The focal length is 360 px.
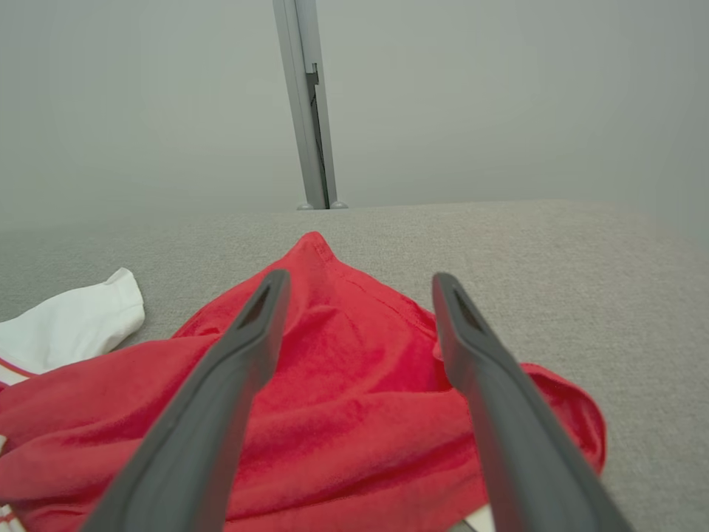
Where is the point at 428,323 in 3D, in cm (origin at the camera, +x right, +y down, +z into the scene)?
(4.9, 3.8, 23.8)

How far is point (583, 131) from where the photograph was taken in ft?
2.022

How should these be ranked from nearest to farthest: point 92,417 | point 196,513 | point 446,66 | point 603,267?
point 196,513 < point 92,417 < point 603,267 < point 446,66

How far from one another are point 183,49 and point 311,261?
21.08 inches

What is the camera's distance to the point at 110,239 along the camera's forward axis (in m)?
0.415

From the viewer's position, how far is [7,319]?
29.6cm

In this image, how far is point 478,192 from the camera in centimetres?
69.9

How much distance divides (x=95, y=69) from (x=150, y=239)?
0.452m

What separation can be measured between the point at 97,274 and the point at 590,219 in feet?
1.641

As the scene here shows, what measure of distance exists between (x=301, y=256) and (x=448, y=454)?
189mm

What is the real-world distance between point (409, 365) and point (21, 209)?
996 mm

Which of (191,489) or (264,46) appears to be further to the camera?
(264,46)

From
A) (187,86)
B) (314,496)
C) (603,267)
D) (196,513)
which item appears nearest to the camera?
(196,513)

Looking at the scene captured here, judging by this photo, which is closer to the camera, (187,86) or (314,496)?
(314,496)

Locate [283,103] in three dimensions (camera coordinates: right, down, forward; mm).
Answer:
(-126, -288, 637)

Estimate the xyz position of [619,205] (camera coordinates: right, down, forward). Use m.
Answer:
(0.305, -0.069, 0.399)

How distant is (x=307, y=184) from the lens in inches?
28.33

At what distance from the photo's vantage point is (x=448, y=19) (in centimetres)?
54.6

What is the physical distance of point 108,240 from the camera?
412 mm

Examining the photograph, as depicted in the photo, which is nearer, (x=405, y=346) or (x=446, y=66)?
(x=405, y=346)

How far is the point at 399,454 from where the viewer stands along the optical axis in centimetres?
15.4

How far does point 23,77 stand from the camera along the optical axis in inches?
25.37

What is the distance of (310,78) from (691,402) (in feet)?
2.123
